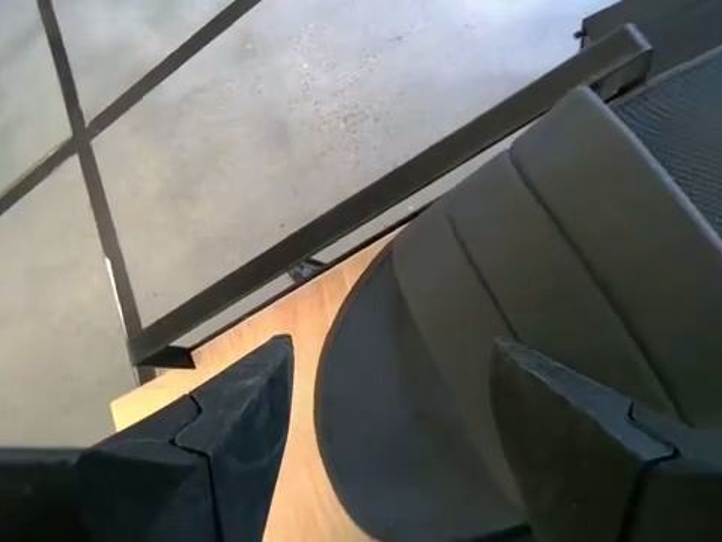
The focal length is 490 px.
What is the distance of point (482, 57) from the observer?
1171mm

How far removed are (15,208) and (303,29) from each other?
1.23 metres

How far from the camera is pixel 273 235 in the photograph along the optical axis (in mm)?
1287

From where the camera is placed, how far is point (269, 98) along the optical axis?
138.3 cm

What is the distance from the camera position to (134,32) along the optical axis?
5.397ft

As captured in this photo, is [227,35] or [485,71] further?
[227,35]

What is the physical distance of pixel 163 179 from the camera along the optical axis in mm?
1471

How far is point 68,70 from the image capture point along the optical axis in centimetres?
173.5

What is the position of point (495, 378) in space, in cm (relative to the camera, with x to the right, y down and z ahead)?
(2.7, 2.1, 9.7)

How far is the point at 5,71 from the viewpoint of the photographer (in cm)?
186.7

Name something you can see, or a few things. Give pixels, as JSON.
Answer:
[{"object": "slide", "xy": [501, 271]}]

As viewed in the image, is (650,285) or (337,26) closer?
(650,285)

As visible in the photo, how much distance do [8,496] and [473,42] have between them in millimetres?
1319

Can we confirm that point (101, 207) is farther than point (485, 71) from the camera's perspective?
Yes

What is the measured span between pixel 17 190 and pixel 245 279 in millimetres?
1957

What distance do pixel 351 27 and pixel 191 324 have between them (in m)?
1.31

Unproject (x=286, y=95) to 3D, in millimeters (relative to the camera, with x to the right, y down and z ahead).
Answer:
(-211, -493, 1363)

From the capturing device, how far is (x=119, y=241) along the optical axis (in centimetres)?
149.0
